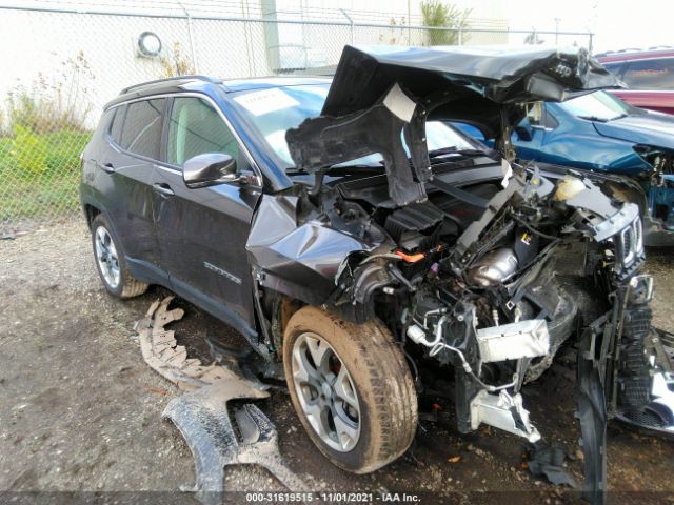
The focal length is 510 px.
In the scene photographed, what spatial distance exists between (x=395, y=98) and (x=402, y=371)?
1.17 metres

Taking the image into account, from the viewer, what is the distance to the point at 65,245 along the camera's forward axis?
20.2ft

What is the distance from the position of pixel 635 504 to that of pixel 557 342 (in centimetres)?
82

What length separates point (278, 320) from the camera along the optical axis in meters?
2.70

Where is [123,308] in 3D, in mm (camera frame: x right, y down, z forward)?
(-1837, 485, 4379)

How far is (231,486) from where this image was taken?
2.39m

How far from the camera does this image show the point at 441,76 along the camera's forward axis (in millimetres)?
2061

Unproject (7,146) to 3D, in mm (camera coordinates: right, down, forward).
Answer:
(-4738, -1524, 7320)

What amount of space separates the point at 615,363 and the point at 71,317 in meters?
4.04

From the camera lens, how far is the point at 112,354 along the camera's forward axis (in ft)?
12.0

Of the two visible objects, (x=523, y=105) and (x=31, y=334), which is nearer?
(x=523, y=105)

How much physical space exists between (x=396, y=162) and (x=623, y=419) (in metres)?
1.69

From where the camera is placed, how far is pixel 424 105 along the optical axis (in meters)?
2.32

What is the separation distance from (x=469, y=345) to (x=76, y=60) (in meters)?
8.97

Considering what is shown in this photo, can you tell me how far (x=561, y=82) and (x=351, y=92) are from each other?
0.87 m

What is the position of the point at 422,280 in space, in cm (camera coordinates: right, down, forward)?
(37, 12, 218)

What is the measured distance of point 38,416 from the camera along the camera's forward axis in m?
3.00

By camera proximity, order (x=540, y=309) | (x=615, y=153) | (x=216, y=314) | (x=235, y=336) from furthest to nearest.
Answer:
(x=615, y=153), (x=235, y=336), (x=216, y=314), (x=540, y=309)

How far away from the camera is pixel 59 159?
767 centimetres

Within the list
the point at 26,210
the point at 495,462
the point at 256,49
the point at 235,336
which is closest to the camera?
the point at 495,462

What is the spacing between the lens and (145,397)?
3.12 meters

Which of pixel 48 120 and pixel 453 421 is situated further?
pixel 48 120

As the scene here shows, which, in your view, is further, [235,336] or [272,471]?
[235,336]
